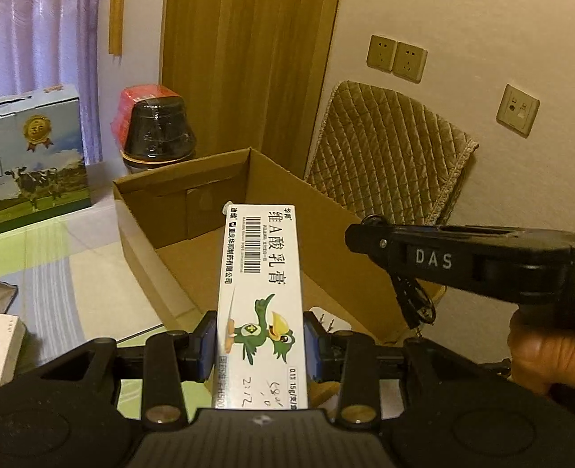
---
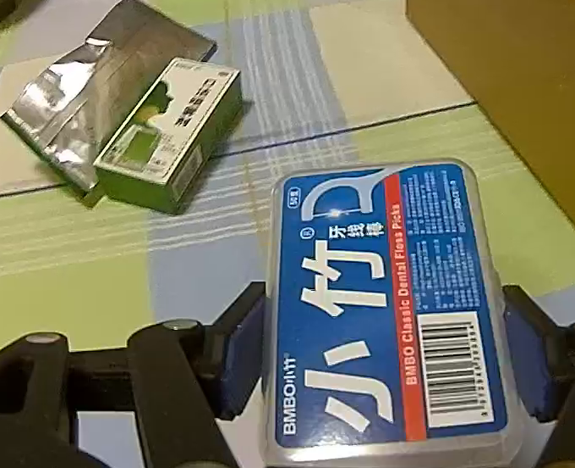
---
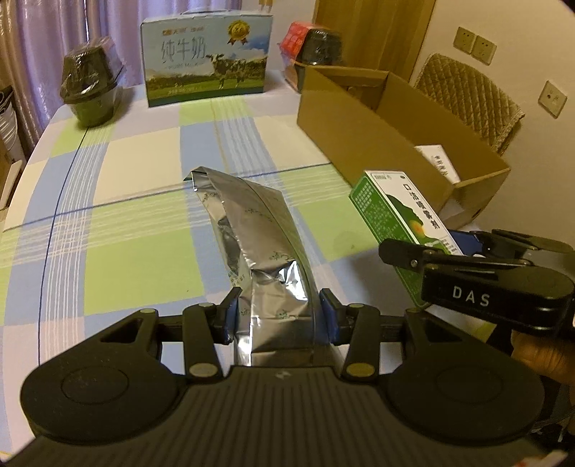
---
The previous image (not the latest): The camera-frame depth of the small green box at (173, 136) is forty centimetres.
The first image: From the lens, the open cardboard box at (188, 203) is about forty-five centimetres away.
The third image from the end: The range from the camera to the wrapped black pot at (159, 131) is forty-eight centimetres.
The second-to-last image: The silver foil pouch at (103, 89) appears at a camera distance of forty-two centimetres.
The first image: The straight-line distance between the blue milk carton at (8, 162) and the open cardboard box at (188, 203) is thirty centimetres.
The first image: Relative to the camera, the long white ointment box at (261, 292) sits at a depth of fifteen centimetres.
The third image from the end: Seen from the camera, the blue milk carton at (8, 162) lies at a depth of thirty-seven centimetres.
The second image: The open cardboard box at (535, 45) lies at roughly thirty-three centimetres from the camera.
